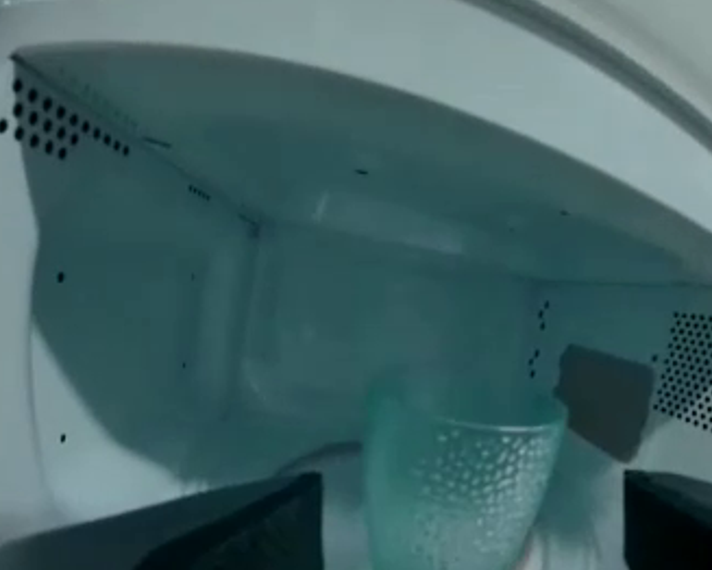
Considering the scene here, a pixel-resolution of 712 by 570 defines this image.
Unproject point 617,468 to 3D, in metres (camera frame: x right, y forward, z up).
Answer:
(0.154, 0.141, -0.118)

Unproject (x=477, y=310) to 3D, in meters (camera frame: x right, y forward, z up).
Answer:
(0.116, 0.304, -0.024)

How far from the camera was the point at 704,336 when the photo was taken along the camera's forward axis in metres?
0.103

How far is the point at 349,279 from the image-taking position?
30.8cm

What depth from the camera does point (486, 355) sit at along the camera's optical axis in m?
0.303

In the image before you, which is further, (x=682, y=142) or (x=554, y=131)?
(x=682, y=142)

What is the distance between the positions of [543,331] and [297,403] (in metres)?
0.241

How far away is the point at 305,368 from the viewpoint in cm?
31.2

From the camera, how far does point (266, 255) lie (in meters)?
0.310

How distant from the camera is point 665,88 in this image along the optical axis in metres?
0.338

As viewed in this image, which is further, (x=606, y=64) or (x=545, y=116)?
(x=606, y=64)

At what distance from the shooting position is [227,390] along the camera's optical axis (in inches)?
11.77

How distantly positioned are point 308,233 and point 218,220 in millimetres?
80

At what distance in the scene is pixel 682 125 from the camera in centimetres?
33.8

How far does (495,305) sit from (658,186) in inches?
10.11

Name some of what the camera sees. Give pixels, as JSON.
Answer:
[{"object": "teal dimpled cup", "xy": [460, 499]}]

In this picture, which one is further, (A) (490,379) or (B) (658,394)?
(A) (490,379)

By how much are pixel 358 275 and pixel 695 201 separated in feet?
0.870
